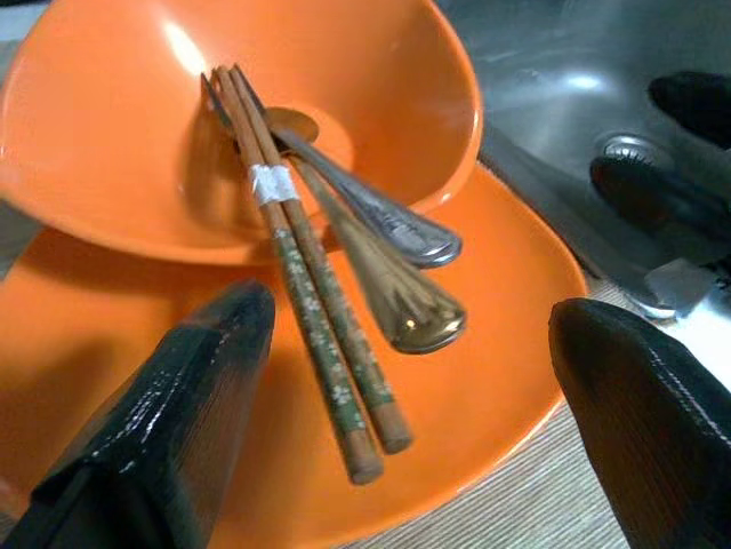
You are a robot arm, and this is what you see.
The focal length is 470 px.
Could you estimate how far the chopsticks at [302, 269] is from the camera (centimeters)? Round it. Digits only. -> 13
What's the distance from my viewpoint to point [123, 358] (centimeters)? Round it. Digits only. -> 17
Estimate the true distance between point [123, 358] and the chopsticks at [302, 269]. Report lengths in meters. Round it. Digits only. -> 0.09
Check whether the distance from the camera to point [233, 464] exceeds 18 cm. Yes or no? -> no
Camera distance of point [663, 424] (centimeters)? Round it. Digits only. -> 6
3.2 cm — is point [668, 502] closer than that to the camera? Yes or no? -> no
